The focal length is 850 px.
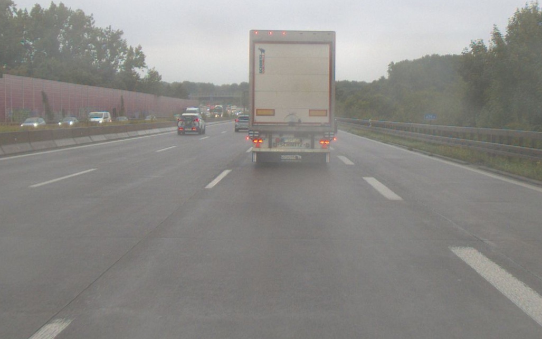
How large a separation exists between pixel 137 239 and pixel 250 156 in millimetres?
14149

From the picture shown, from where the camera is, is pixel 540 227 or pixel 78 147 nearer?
pixel 540 227

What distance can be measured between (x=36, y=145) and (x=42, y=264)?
26945mm

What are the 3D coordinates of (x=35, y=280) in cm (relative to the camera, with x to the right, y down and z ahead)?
(-218, 97, 804)

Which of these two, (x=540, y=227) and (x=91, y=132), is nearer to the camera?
(x=540, y=227)

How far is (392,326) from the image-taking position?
6.46 metres

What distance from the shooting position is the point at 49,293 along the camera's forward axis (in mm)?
7503

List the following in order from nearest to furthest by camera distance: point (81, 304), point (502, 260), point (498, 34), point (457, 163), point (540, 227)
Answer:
point (81, 304) → point (502, 260) → point (540, 227) → point (457, 163) → point (498, 34)

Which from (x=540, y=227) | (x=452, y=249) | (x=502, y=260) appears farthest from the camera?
(x=540, y=227)

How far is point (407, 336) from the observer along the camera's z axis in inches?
237

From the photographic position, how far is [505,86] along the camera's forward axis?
42.4 m

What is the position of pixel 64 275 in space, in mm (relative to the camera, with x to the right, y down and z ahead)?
(-1961, 956, 8281)

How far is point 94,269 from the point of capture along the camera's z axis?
338 inches

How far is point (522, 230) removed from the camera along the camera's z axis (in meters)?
11.7

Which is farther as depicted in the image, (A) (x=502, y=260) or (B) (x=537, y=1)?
(B) (x=537, y=1)

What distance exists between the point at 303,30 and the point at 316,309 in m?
18.2

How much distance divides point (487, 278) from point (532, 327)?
1810 mm

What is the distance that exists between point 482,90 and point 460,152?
780 inches

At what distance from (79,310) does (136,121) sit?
55235 mm

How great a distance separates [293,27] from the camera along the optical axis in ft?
80.2

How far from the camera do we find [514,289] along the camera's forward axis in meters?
7.59

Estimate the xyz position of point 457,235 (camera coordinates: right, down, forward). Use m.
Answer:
(2.43, 0.82, 11.08)

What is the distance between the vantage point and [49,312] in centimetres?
675
